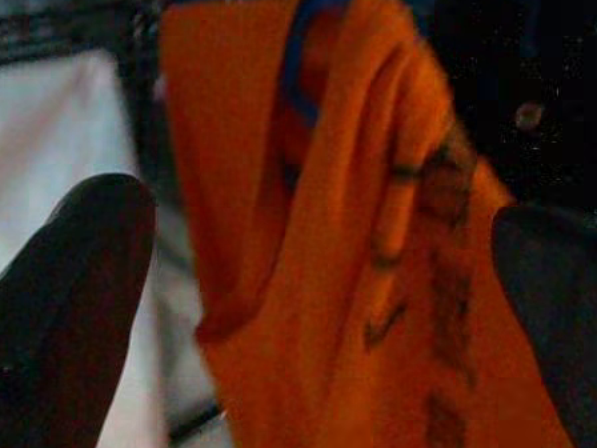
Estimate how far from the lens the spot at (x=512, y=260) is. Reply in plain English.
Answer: The distance from the camera to the spot at (x=512, y=260) comes out to 3.9 inches.
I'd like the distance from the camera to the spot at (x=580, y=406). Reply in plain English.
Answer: The estimated depth of the spot at (x=580, y=406) from the camera is 3.1 inches.
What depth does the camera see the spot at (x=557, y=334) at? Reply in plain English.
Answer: The camera depth at the spot at (x=557, y=334) is 3.3 inches.
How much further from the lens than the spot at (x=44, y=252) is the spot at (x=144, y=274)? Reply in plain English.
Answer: Along the viewing axis, the spot at (x=144, y=274) lies beyond the spot at (x=44, y=252) by 1.1 inches.
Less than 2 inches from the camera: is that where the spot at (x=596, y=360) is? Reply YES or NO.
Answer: NO.
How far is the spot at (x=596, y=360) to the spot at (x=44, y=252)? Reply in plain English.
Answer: The 3D distance between the spot at (x=596, y=360) and the spot at (x=44, y=252) comes to 3.0 inches.
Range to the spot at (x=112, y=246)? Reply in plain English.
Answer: As far as I can tell, the spot at (x=112, y=246) is 3.1 inches from the camera.
